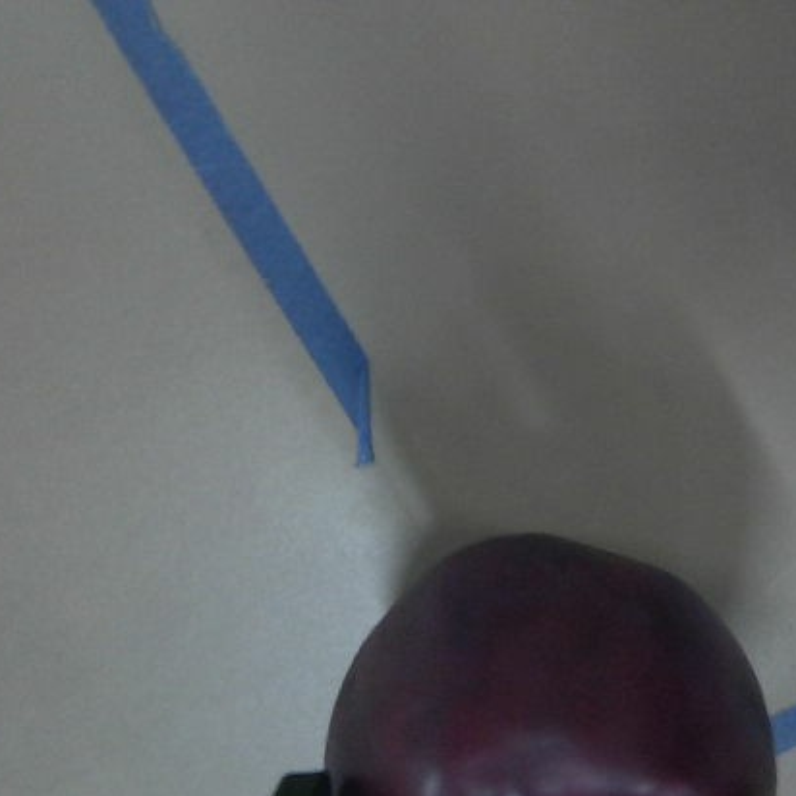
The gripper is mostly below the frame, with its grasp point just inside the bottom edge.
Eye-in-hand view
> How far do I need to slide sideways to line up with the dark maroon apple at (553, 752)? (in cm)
0.9 to the left
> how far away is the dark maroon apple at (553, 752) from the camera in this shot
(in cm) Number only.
13.3
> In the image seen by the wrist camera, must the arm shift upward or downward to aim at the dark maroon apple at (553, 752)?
up
